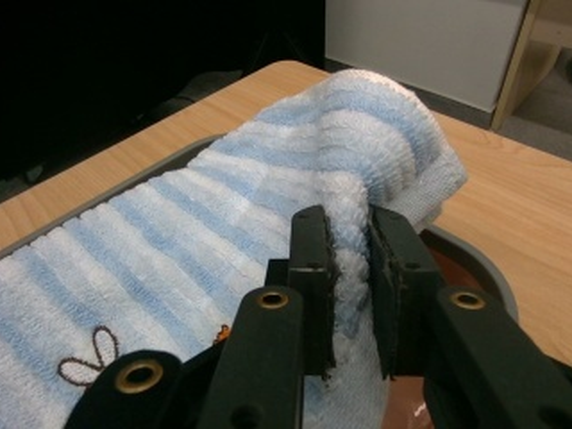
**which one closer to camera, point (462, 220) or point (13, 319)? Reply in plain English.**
Comparing point (462, 220) with point (13, 319), the nearer to the camera is point (13, 319).

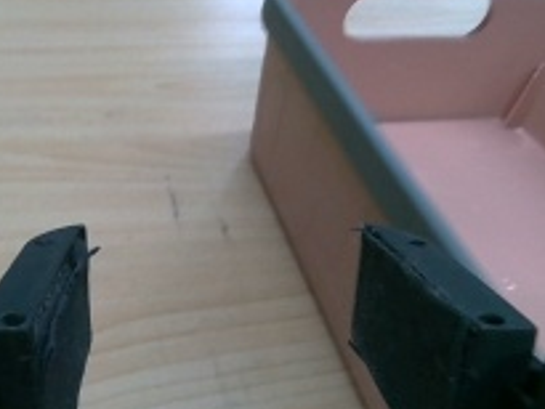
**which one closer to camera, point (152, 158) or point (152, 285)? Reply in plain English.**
Comparing point (152, 158) with point (152, 285), the nearer to the camera is point (152, 285).

